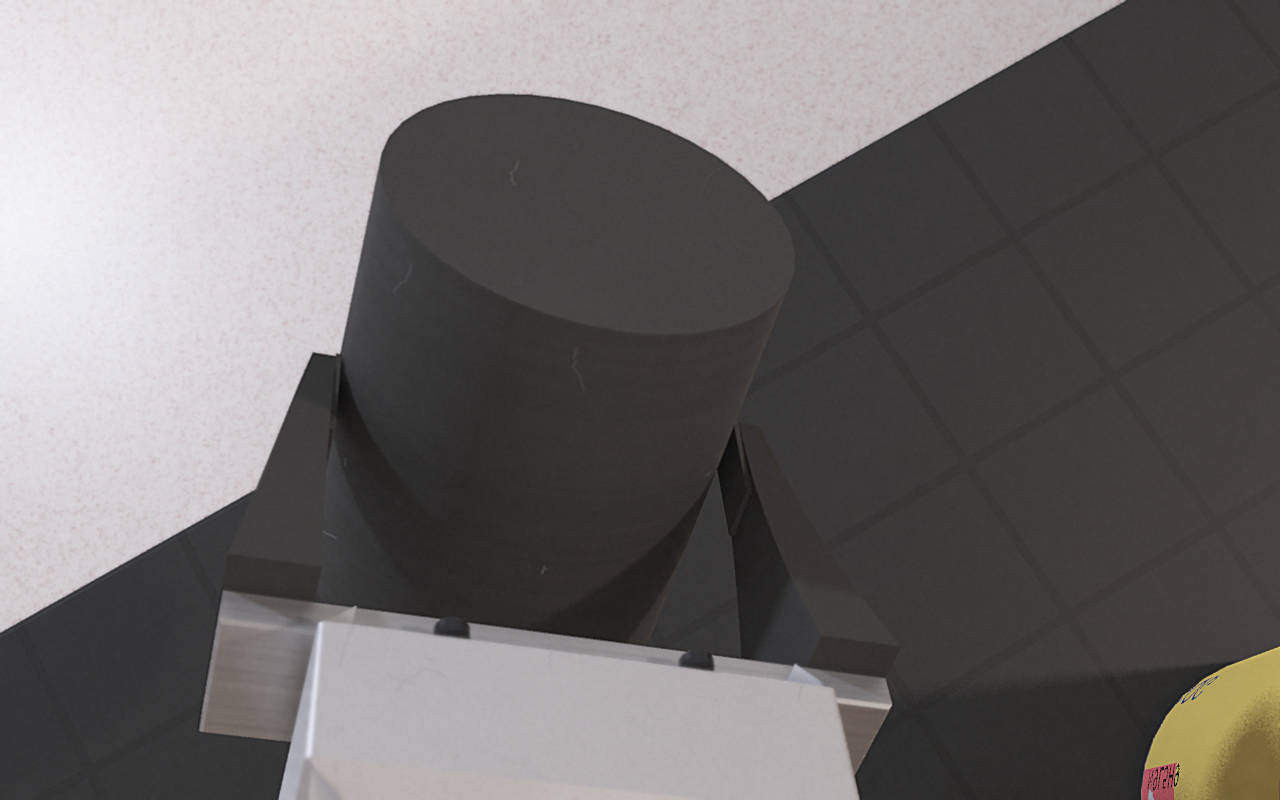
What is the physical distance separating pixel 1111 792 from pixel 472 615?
0.640 feet

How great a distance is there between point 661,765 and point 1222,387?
0.27 m

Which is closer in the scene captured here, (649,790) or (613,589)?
(649,790)

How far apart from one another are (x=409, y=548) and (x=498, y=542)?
1.6cm

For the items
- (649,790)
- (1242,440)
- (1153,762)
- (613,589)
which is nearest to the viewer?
(649,790)

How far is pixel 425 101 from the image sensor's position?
1.23m

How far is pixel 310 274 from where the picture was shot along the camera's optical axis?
119.4 centimetres

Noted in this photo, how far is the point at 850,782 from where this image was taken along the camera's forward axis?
0.21 m

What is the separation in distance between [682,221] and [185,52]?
3.466 ft

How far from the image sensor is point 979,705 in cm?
40.4

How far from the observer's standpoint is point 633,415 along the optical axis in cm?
25.2

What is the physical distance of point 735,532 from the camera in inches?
11.11

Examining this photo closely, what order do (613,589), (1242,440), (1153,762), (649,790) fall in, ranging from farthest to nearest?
(1242,440) > (1153,762) > (613,589) > (649,790)

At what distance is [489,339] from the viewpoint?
0.803ft

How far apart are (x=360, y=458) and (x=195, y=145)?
39.73 inches

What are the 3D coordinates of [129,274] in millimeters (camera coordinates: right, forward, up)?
(-365, 1195, 90)

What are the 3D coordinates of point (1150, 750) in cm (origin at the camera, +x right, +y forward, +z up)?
(12.1, 39.6, -8.3)

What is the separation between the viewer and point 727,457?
0.955 ft

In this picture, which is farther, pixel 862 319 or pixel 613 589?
pixel 862 319

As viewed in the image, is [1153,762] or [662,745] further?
[1153,762]

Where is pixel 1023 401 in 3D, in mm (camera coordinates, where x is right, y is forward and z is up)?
(97, 425, 0)

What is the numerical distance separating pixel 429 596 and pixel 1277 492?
0.792 feet

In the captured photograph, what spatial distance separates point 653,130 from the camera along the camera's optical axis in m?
0.29
